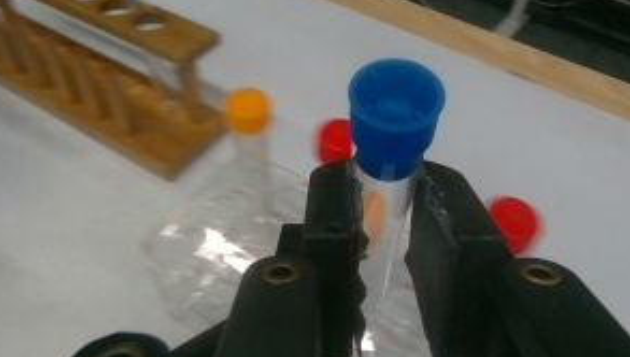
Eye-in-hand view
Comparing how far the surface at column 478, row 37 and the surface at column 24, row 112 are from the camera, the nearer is the surface at column 24, row 112.
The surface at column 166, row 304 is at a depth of 27 cm.
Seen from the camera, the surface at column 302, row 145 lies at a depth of 36 cm.
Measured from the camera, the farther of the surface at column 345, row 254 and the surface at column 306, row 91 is the surface at column 306, row 91.
